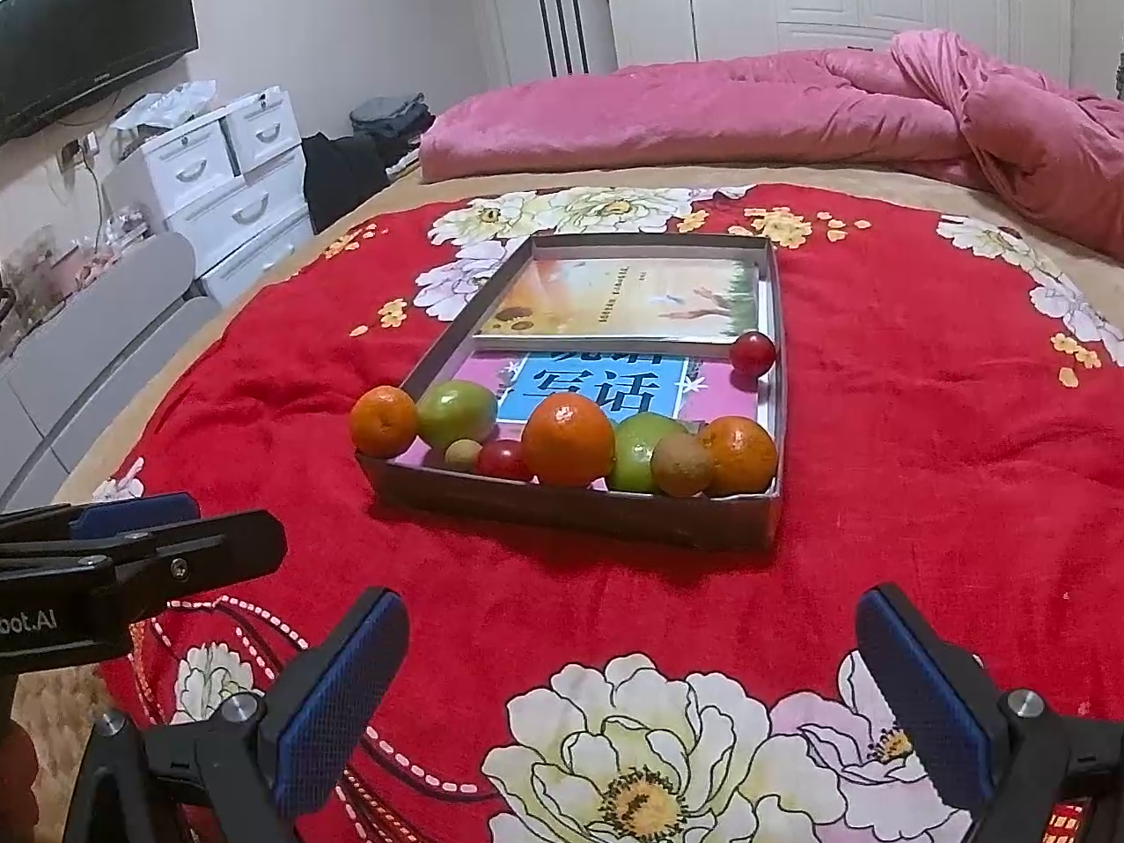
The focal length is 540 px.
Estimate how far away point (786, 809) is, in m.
0.15
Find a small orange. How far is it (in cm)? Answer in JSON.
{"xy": [385, 415], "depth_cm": 26.1}
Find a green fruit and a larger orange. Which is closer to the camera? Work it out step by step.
Green fruit: pixel (639, 434), depth ≈ 25.6 cm
Larger orange: pixel (565, 439), depth ≈ 22.6 cm
Depths: 22.6 < 25.6
Closer to the camera: larger orange
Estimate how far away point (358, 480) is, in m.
0.30
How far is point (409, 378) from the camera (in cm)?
32.5
